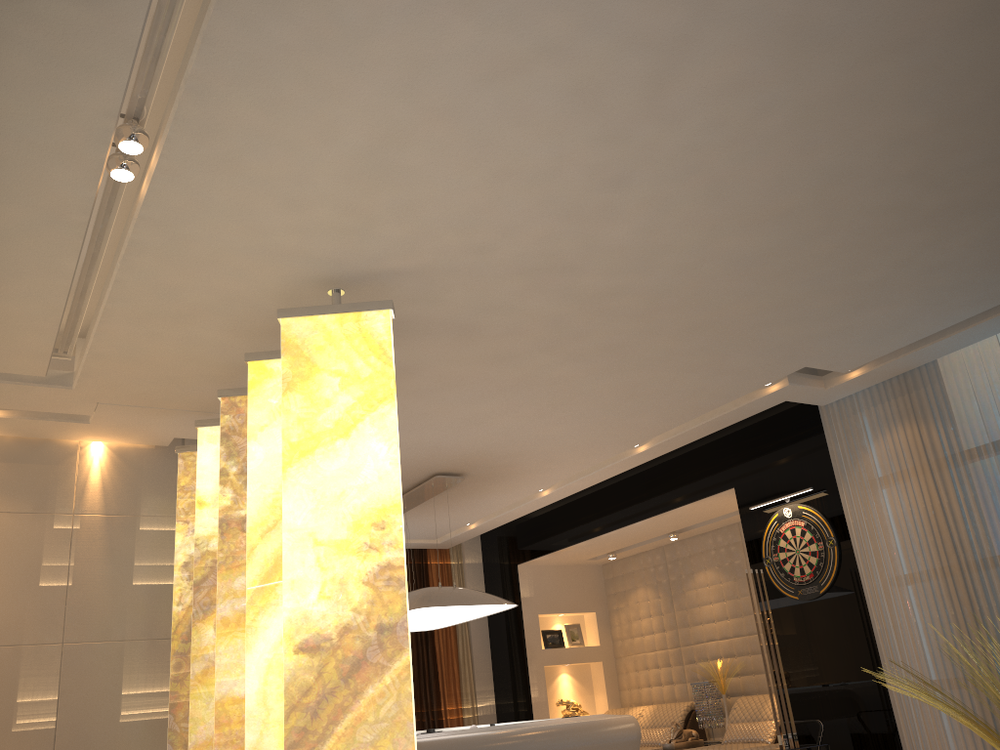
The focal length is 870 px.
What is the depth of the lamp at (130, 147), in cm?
285.2
